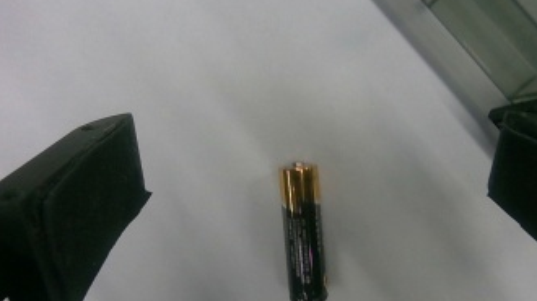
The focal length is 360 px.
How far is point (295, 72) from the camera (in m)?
0.134
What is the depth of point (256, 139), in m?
0.135
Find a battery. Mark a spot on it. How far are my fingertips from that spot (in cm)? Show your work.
Where the fingertips would meet: pixel (317, 152), depth ≈ 11.2 cm
Battery: pixel (300, 192), depth ≈ 12.3 cm
Ahead = object depth - fingertip depth = 12.3 - 11.2 = 1.1 cm
Right of the fingertips ≈ -0.5 cm
Down from the fingertips ≈ 1.5 cm
Total distance = √(ahead² + right² + down²) = √(1.1² + (-0.5)² + 1.5²) = 1.9 cm
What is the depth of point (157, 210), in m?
0.137
